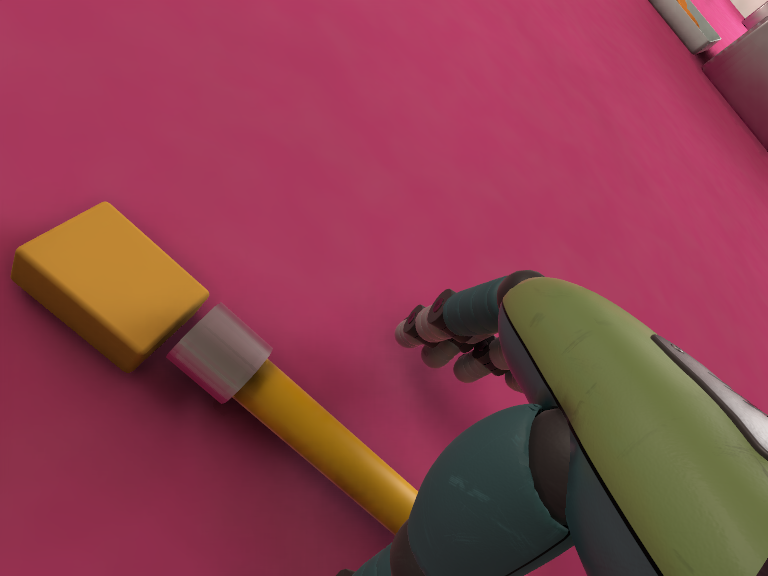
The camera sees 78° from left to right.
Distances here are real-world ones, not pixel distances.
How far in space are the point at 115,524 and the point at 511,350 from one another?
0.131 meters

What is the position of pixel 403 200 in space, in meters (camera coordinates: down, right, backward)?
(-0.055, 0.012, -0.298)

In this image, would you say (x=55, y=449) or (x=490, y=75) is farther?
(x=490, y=75)

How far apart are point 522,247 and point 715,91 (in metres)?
1.210

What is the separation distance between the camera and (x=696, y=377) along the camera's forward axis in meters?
0.089

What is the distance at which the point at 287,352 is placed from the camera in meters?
0.205

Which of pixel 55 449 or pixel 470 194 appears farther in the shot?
pixel 470 194

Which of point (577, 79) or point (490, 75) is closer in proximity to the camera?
point (490, 75)

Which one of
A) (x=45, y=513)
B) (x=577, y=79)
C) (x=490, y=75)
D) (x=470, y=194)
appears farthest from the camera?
(x=577, y=79)

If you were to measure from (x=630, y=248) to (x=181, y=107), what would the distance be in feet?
1.339

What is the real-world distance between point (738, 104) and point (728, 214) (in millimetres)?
715

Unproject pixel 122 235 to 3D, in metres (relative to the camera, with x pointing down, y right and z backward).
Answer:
(-0.019, -0.093, -0.168)

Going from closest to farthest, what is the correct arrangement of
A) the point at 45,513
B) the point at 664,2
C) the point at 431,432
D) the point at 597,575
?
the point at 597,575 < the point at 45,513 < the point at 431,432 < the point at 664,2

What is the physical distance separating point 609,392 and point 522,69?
51.5 centimetres

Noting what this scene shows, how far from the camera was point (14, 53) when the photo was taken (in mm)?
199

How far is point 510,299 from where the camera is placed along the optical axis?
0.425 ft

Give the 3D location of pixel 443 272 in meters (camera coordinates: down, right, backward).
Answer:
(-0.009, 0.036, -0.288)

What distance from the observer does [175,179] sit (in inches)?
8.43

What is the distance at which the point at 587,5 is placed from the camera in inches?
33.08

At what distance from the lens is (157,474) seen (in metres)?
0.158

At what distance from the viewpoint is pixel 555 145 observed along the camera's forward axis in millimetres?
472

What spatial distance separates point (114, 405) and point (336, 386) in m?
0.086

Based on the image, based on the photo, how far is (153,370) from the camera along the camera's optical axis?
172 mm
